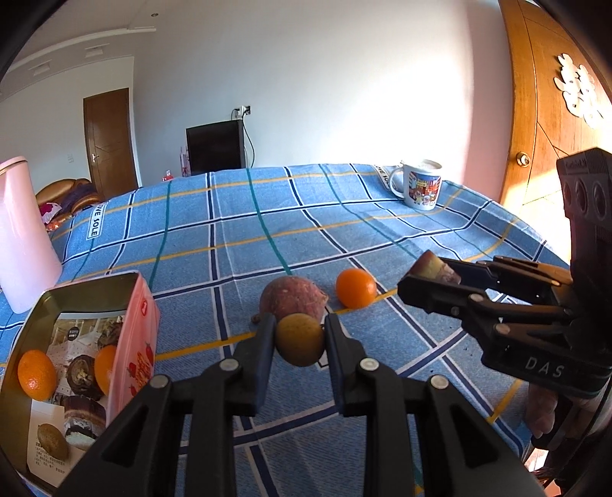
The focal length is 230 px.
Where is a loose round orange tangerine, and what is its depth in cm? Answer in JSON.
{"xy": [356, 288], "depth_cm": 19.3}
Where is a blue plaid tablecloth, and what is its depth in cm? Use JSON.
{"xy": [268, 214], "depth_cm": 37.7}
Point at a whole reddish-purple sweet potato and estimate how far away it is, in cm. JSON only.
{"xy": [292, 300], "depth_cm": 15.4}
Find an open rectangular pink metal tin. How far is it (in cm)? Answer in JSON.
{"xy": [134, 333], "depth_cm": 12.8}
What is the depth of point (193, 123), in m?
1.881
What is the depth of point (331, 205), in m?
0.415
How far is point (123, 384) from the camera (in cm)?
9.2
